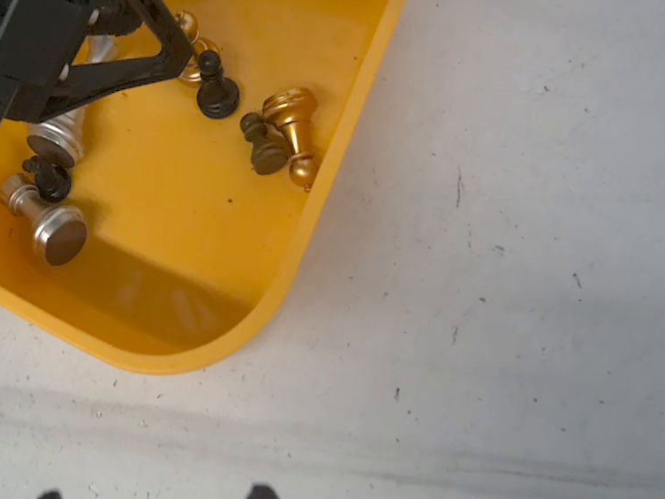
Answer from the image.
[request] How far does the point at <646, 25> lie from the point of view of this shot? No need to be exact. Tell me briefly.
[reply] The point at <646, 25> is at a depth of 31 centimetres.
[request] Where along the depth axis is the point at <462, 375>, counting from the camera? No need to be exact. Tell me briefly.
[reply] The point at <462, 375> has a depth from the camera of 26 centimetres.
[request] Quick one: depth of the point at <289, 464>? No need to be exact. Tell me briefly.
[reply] The camera sees the point at <289, 464> at a depth of 25 centimetres.
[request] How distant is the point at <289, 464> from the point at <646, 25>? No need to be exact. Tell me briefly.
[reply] The point at <646, 25> and the point at <289, 464> are 24 centimetres apart.
